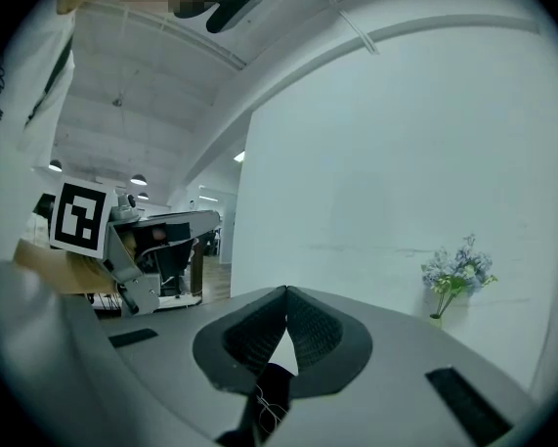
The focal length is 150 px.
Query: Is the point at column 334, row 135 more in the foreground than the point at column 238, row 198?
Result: yes
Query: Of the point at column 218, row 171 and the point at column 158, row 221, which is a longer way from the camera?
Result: point at column 218, row 171
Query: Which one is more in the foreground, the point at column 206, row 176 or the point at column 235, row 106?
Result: point at column 235, row 106
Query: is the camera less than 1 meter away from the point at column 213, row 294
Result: no
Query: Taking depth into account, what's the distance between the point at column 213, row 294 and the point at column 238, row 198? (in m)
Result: 2.47
